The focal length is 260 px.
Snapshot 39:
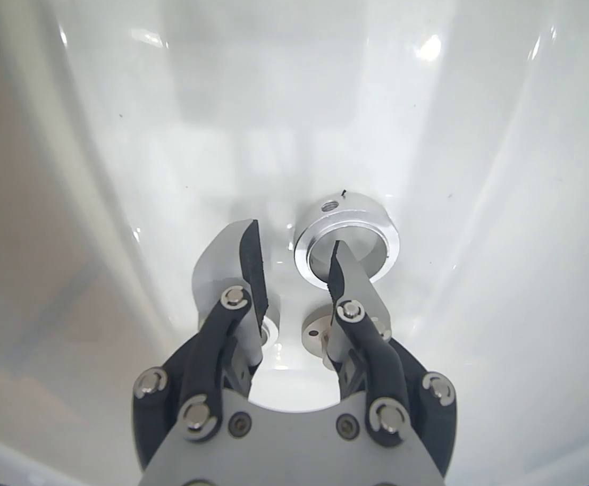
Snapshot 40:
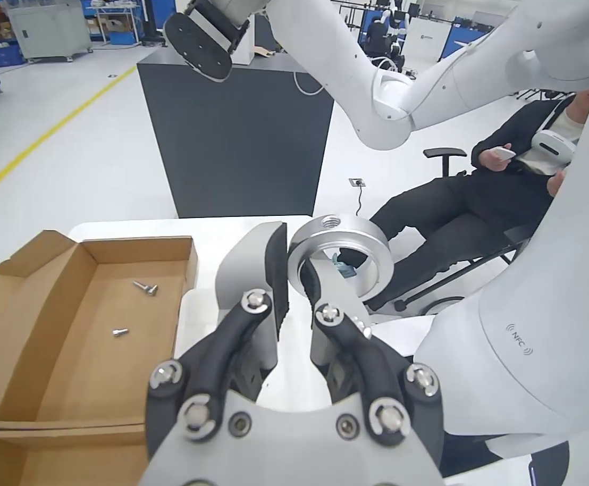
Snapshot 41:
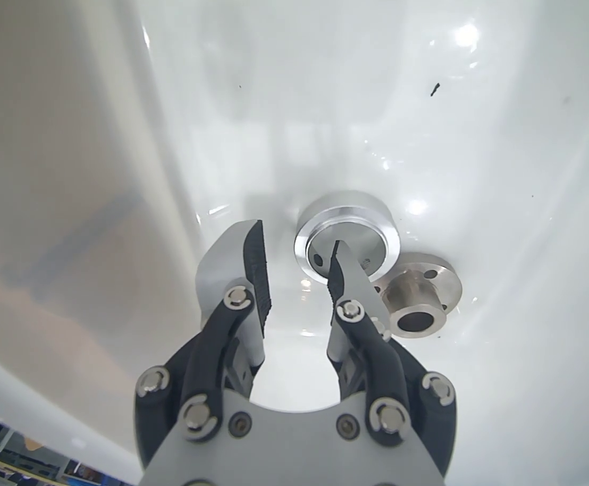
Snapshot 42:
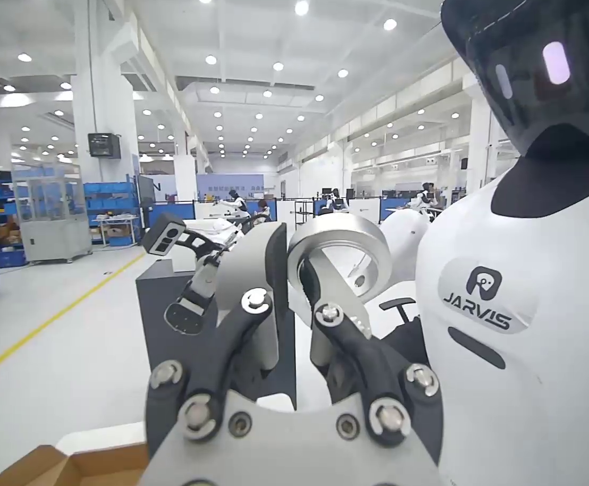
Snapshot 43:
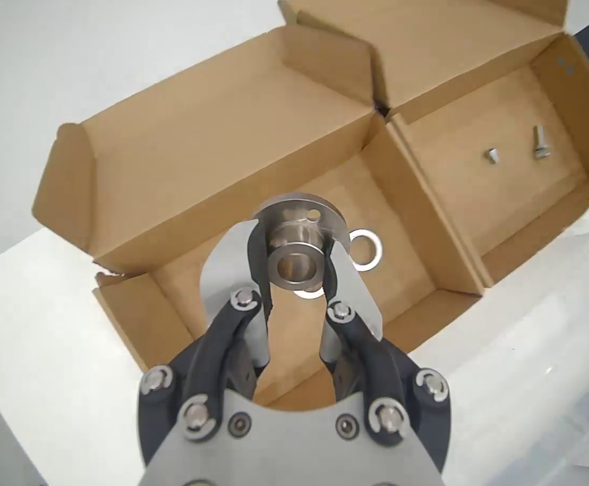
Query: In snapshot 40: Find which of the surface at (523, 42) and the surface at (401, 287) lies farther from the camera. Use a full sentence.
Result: Looking at the surface at (523, 42) and the surface at (401, 287), the one further back is the surface at (401, 287).
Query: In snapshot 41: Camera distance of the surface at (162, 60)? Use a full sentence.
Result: The surface at (162, 60) is at a depth of 9.3cm.
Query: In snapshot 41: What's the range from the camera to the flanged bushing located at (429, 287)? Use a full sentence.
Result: The flanged bushing located at (429, 287) appears at a camera distance of 12.9cm.
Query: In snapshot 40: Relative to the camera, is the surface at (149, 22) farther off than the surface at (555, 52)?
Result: Yes.
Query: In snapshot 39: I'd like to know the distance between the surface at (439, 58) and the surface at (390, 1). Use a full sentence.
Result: The surface at (439, 58) and the surface at (390, 1) sit about 2.6cm from each other.
